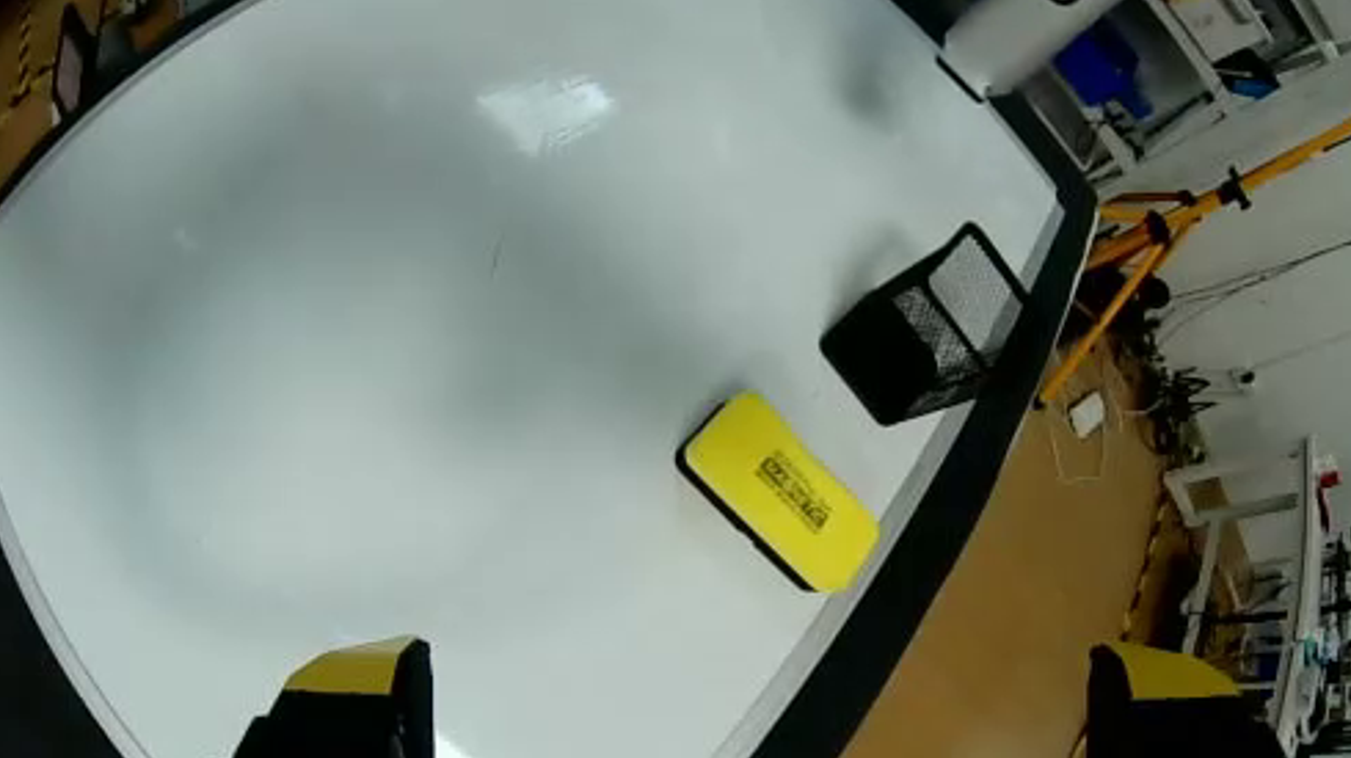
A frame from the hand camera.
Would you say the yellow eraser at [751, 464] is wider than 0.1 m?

no

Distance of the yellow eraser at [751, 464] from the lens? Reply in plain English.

Seen from the camera, the yellow eraser at [751, 464] lies at a depth of 28.4 cm.

